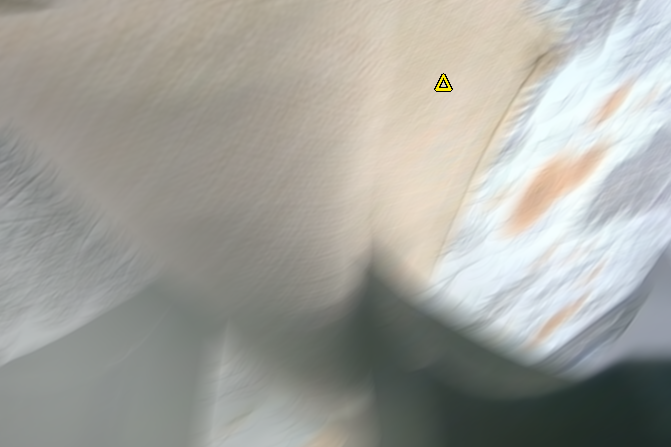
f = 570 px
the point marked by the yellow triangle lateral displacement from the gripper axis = Right 4.9 cm
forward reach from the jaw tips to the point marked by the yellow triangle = 5.5 cm
